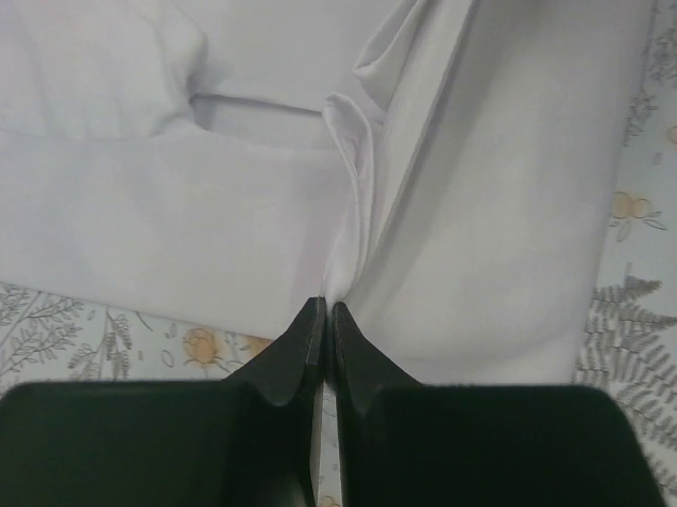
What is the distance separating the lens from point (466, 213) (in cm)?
19.5

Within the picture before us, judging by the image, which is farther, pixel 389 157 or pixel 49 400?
pixel 389 157

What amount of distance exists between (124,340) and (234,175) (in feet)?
0.35

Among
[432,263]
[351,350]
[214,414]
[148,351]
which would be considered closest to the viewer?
[214,414]

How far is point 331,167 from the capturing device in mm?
213

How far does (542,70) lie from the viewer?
0.633 feet

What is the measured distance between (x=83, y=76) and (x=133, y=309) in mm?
135

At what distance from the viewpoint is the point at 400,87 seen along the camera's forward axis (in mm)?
157

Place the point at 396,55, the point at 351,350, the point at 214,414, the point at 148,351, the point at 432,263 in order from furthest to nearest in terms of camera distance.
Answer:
the point at 148,351 > the point at 432,263 > the point at 396,55 > the point at 351,350 > the point at 214,414

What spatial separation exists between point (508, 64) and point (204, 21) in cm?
16.1

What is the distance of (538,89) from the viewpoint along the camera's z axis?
193 mm

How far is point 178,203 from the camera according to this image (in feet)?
0.74

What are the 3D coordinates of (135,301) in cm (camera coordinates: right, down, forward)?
(-11.0, 2.6, 22.4)

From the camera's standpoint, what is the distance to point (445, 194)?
0.627ft

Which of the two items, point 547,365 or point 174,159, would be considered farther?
point 174,159

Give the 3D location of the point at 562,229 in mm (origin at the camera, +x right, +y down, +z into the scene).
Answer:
(105, -11, 199)

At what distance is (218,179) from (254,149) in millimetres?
25

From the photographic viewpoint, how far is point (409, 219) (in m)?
0.18

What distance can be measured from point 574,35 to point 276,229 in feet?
0.55

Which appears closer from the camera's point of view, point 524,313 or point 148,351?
point 524,313

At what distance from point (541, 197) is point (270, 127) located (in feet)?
0.46

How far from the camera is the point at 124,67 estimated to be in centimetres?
23.2

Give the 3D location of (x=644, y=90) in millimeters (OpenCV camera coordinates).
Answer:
(149, -79, 205)
